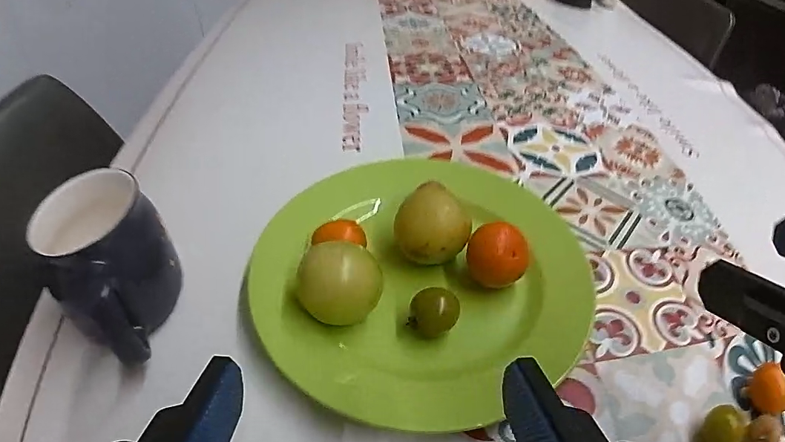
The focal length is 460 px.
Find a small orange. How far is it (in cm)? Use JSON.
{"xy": [339, 232], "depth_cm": 28.5}
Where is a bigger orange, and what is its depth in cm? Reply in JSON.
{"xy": [497, 252], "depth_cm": 26.7}
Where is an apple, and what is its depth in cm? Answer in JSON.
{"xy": [339, 282], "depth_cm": 24.7}
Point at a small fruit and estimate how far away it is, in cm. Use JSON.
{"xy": [434, 312], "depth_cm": 25.1}
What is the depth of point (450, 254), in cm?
28.2
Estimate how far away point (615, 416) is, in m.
0.224
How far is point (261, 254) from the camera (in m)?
0.290
